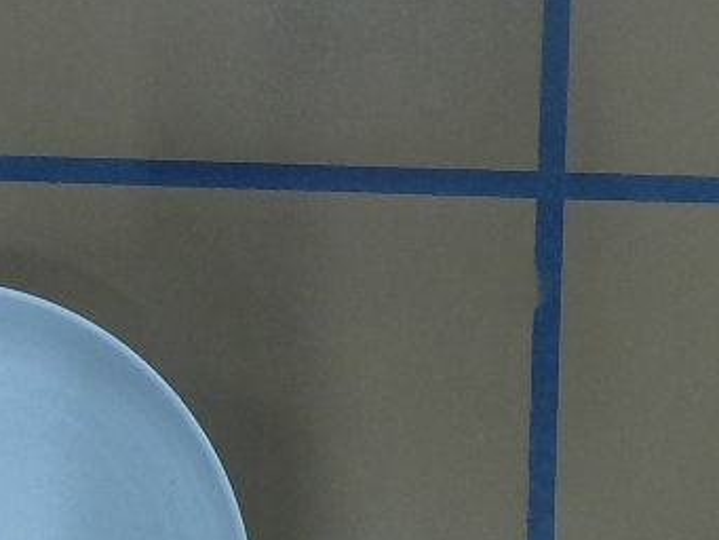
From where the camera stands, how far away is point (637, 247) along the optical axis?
370mm

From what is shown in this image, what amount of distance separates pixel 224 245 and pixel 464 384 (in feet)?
0.344

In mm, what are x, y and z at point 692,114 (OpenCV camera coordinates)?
(124, -58, 372)

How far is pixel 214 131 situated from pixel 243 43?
0.119 ft

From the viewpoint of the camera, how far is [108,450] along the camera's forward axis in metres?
0.360

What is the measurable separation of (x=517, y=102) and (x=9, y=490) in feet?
0.793

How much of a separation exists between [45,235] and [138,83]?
69 mm

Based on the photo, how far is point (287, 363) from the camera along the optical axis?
0.369 m

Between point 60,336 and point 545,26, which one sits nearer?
point 60,336

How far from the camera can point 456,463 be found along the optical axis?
1.201 feet

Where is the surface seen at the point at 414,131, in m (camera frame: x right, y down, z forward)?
(0.021, -0.053, 0.372)

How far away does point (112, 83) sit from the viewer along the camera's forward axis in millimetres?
373

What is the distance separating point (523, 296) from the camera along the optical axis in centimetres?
36.9

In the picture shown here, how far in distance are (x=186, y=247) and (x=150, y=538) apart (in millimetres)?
109

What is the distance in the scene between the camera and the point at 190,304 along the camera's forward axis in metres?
0.370

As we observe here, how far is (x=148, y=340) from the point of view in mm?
370

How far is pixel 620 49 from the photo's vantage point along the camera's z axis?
0.373 meters

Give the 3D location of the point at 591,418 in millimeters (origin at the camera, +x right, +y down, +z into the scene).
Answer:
(85, 55, 367)

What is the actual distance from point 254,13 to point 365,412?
0.521 feet
